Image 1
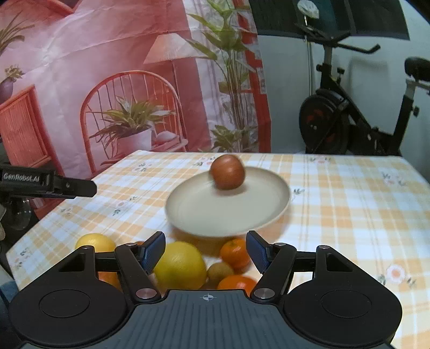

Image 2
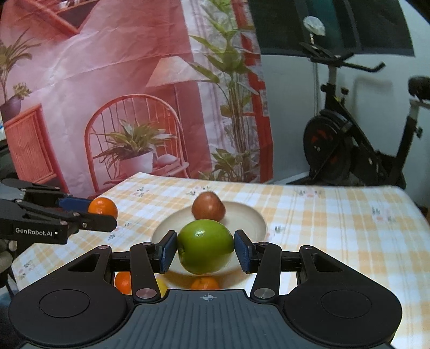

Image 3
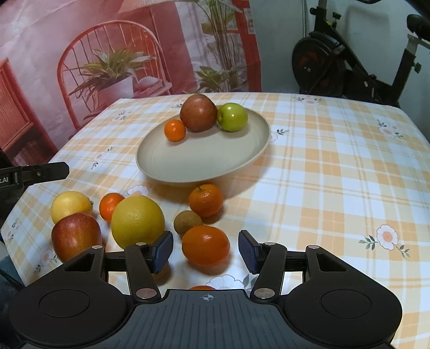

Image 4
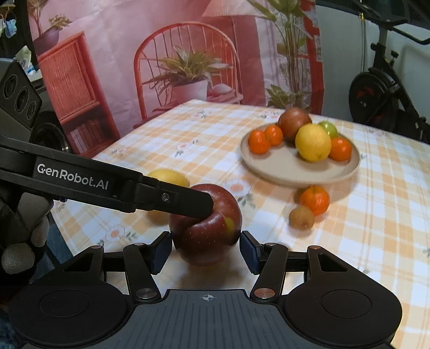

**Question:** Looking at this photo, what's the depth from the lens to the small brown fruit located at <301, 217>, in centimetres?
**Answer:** 18.6 cm

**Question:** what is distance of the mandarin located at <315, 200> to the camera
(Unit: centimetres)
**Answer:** 19.5 cm

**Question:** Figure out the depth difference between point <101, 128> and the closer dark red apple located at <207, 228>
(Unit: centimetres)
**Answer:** 54.4 cm

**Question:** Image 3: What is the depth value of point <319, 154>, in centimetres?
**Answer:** 23.9 cm

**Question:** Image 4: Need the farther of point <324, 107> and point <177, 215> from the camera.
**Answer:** point <324, 107>

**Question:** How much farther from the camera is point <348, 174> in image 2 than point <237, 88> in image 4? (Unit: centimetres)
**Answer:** 33.1 cm

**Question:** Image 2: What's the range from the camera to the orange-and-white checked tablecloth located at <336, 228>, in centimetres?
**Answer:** 29.5 cm

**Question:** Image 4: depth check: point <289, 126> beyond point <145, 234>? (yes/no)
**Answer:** yes

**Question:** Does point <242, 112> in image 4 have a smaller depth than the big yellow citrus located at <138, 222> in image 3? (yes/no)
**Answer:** no

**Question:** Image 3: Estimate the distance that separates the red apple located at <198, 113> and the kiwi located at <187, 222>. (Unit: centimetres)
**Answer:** 17.9 cm

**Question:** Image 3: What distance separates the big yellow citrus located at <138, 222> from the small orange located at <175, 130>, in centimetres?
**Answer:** 18.0 cm

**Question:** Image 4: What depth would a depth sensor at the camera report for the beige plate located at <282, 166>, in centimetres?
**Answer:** 28.3 cm

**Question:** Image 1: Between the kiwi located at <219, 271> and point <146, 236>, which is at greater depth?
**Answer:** point <146, 236>

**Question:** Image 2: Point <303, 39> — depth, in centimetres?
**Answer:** 124.7 cm

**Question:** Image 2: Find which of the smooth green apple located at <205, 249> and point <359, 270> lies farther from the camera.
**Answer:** point <359, 270>

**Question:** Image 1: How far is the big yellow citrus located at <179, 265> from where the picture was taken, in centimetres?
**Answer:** 18.0 cm

